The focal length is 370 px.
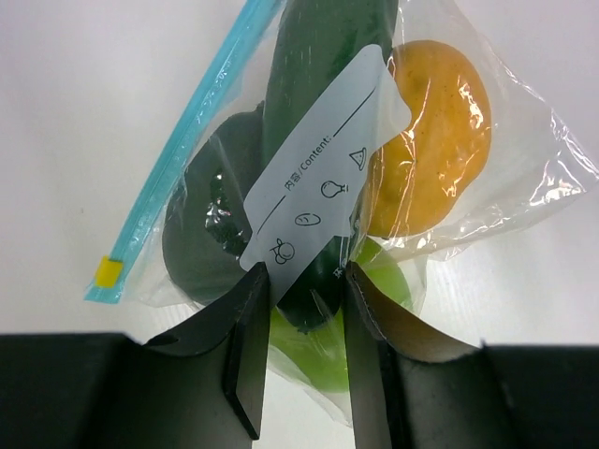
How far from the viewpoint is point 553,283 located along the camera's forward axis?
0.307 meters

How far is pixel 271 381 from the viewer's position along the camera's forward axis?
307 millimetres

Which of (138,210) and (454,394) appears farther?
(138,210)

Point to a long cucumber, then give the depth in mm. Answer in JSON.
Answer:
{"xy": [317, 55], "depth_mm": 125}

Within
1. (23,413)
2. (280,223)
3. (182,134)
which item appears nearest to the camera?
(23,413)

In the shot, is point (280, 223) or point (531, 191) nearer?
point (280, 223)

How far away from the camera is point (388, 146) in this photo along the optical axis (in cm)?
14.6

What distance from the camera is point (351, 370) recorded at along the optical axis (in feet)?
0.390

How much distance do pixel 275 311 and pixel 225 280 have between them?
0.99 inches

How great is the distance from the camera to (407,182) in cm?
15.4

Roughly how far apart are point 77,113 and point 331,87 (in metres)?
0.277

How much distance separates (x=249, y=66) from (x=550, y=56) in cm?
25.5

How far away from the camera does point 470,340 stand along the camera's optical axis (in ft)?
1.008

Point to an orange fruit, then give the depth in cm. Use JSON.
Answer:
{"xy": [430, 139], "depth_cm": 15.1}

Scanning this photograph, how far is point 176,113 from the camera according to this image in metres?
0.306

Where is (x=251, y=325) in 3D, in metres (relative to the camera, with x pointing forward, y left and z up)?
(0.095, 0.014, -0.026)

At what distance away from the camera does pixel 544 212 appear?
304 mm

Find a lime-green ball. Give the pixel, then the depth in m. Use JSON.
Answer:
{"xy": [317, 347], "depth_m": 0.144}

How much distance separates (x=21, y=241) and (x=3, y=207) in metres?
0.033

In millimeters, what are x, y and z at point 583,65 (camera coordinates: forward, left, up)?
(306, -237, 136)
